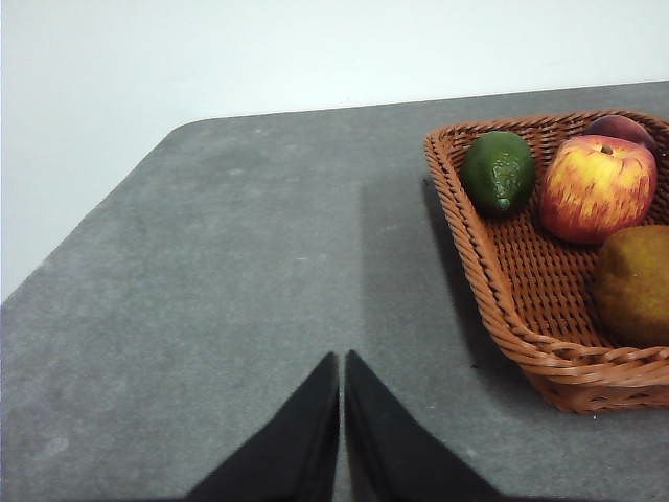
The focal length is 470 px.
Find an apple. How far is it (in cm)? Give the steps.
Location: (600, 178)
Edge pixels: (589, 243), (606, 137)
Apparent size = √((606 - 589)² + (243 - 137)²) = 107 px
True size ≈ 7.3 cm
Distance = focal length · true size / apparent size = 470 · 7.3 / 107 = 32.1 cm
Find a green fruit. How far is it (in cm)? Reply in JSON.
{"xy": [498, 175], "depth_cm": 35.0}
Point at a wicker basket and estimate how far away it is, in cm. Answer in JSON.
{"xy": [530, 279], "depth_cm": 31.1}
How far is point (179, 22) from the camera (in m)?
0.642
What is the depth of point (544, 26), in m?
0.641
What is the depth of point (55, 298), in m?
0.360
